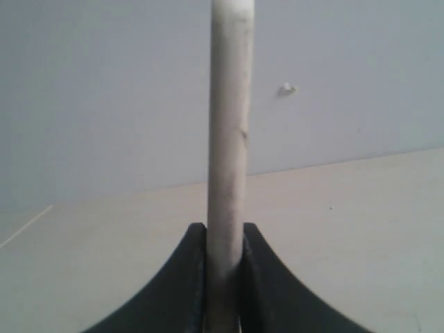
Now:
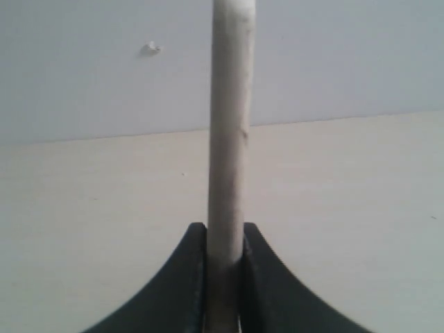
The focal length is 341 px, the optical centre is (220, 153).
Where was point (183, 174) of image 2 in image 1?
[328, 206]
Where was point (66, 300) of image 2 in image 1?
hidden
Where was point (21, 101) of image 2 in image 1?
[180, 148]
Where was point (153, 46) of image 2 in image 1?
[288, 87]
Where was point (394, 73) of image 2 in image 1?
out of view
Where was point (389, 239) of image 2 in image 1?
out of view
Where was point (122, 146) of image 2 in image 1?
[263, 181]
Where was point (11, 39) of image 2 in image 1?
[172, 98]
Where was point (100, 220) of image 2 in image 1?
hidden
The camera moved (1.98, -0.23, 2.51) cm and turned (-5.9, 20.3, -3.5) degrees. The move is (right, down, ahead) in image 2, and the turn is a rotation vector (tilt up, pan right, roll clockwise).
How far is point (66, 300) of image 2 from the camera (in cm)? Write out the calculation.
Match in image 1: hidden, so can't triangulate
Estimated depth ~ 26.6 cm
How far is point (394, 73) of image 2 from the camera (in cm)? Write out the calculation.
Match in image 1: out of view, so can't triangulate
Estimated depth ~ 48.3 cm
